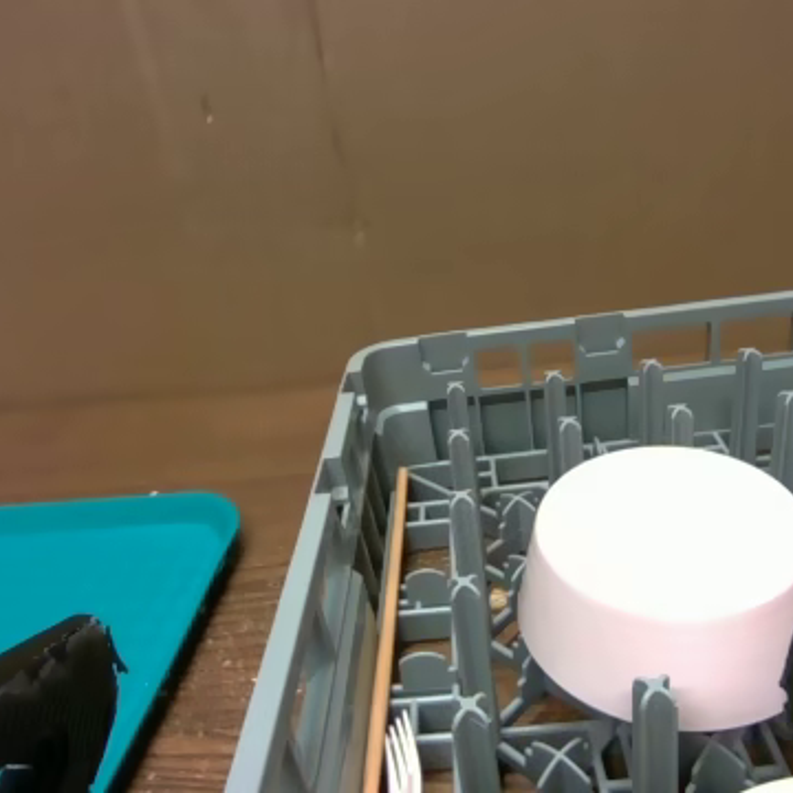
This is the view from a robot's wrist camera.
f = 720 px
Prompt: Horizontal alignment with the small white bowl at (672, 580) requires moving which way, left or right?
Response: right

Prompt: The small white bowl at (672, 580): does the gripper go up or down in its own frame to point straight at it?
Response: down

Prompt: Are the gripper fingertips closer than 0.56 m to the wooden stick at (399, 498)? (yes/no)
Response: yes

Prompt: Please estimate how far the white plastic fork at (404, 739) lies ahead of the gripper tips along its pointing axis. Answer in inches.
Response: around 5 in

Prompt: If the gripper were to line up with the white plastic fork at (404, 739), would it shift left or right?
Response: left

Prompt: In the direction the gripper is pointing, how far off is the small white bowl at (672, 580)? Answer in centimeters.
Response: around 12 cm

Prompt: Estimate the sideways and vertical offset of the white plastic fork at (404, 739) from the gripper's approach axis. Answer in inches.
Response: left by 1 in, down by 6 in

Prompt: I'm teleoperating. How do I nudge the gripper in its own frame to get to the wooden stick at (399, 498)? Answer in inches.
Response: left by 1 in, down by 7 in, forward by 12 in

